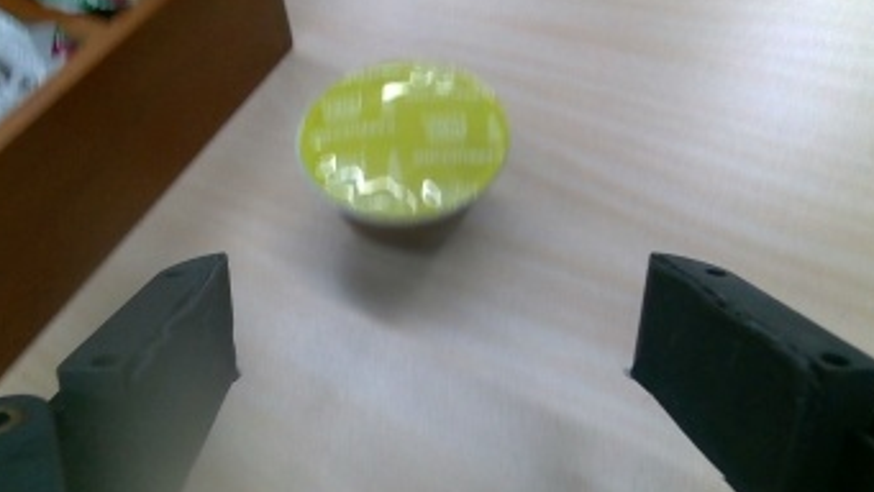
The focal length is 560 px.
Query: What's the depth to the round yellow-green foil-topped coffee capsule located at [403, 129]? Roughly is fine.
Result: 14 cm
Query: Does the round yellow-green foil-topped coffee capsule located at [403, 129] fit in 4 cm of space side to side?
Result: no
